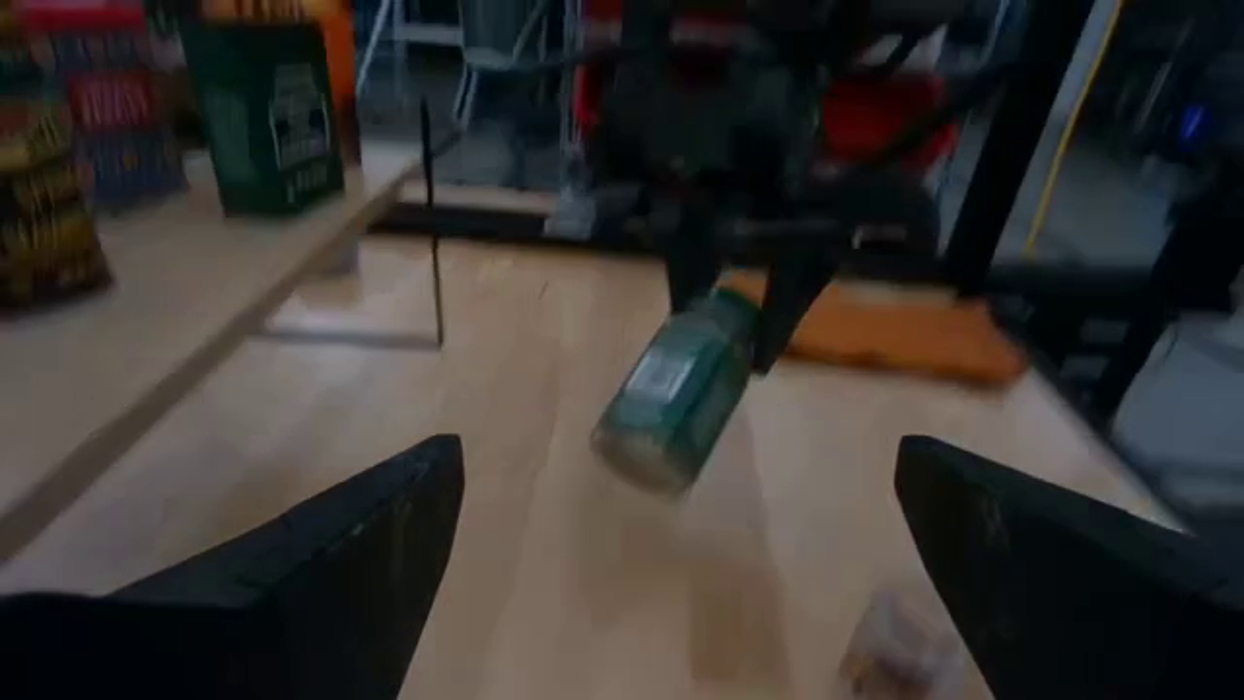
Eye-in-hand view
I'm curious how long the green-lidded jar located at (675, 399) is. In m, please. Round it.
0.11 m.
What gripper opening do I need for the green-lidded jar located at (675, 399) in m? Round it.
0.05 m.
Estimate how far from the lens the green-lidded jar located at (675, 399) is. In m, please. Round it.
0.29 m.
